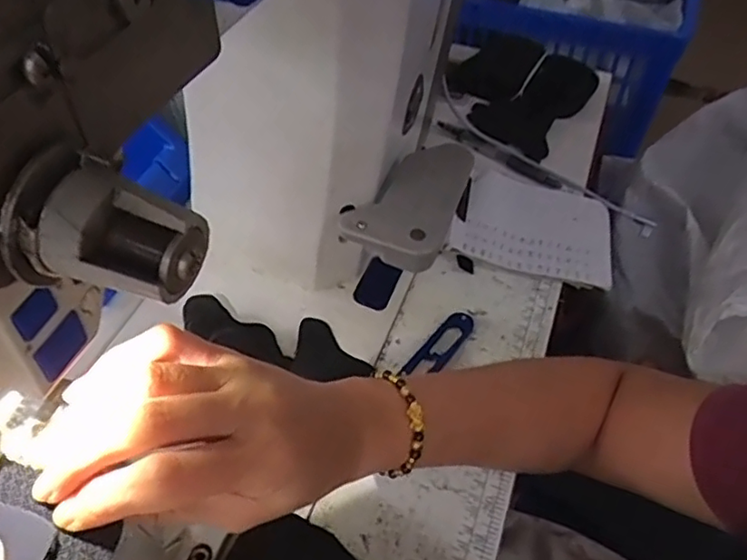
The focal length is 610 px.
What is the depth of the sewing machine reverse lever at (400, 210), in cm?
44.9
